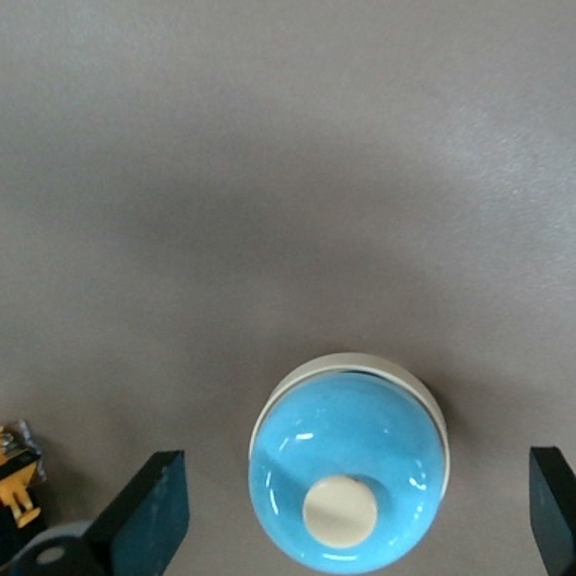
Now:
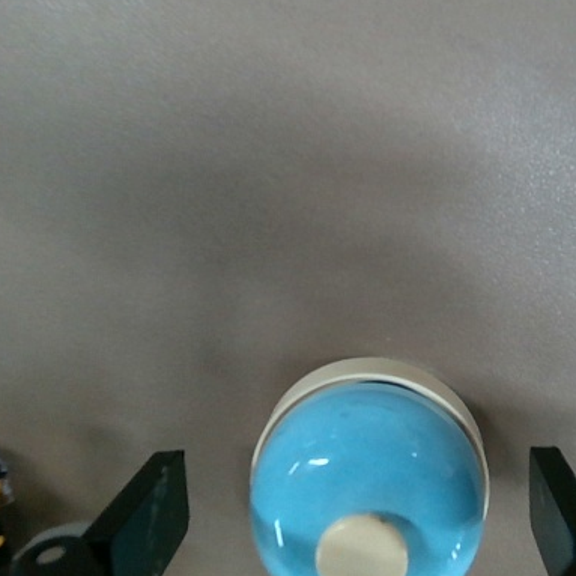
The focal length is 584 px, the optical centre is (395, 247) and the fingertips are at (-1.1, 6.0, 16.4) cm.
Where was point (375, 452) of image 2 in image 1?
[352, 428]
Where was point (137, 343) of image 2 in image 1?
[153, 343]
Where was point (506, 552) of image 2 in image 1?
[462, 512]
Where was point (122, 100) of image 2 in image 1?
[139, 138]
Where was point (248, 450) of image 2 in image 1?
[248, 431]
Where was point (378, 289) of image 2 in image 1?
[355, 294]
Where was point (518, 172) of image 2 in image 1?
[470, 196]
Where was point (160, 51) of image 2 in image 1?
[172, 99]
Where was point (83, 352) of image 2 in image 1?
[107, 352]
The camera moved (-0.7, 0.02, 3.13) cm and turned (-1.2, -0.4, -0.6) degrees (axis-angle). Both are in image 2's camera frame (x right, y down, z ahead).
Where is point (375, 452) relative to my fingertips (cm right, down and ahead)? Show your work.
In image 1: (352, 428)
Lens distortion: small
Corrected for the turn = (352, 428) rotated by (1.2, 0.4, 0.6) degrees = (355, 414)
Parallax in y = 414 − 452 = -38 px
Pixels from centre = 414 − 247 = 167 px
Depth = (focal length × move down − pixels from centre × move ahead) ÷ parallax = (584 × 0.02 − 167 × 3.13) ÷ (-38) = (11.68 − 522.71) ÷ (-38) = -511.03 ÷ (-38) = 13.4 cm
Right of the camera = (x − centre x) × depth ÷ focal length = (375 − 395) × 13.4 ÷ 584 = -0.5 cm
Down from the camera = (y − centre y) × depth ÷ focal length = (452 − 247) × 13.4 ÷ 584 = 4.7 cm
From the fingertips = (right, down, depth) − fingertips = (-0.5, 4.7, 13.4) − (-1.1, 6.0, 16.4) = (0.6, -1.3, -3.0) cm
Would the fingertips close on that exact spot? maybe
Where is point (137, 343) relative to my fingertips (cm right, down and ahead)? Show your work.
In image 1: (153, 343)
Lens distortion: small
Corrected for the turn = (153, 343) rotated by (1.2, 0.4, 0.6) degrees = (158, 328)
Parallax in x = 158 − 137 = 21 px
Pixels from centre = 158 − 395 = -237 px
Depth = (focal length × move right − pixels from centre × move ahead) ÷ parallax = (584 × (-0.7) − (-237) × 3.13) ÷ 21 = (-408.8 − (-741.81)) ÷ 21 = 333.01 ÷ 21 = 15.9 cm
Right of the camera = (x − centre x) × depth ÷ focal length = (137 − 395) × 15.9 ÷ 584 = -7.0 cm
Down from the camera = (y − centre y) × depth ÷ focal length = (343 − 247) × 15.9 ÷ 584 = 2.6 cm
From the fingertips = (right, down, depth) − fingertips = (-7.0, 2.6, 15.9) − (-1.1, 6.0, 16.4) = (-5.9, -3.4, -0.5) cm
Would the fingertips close on that exact spot? no
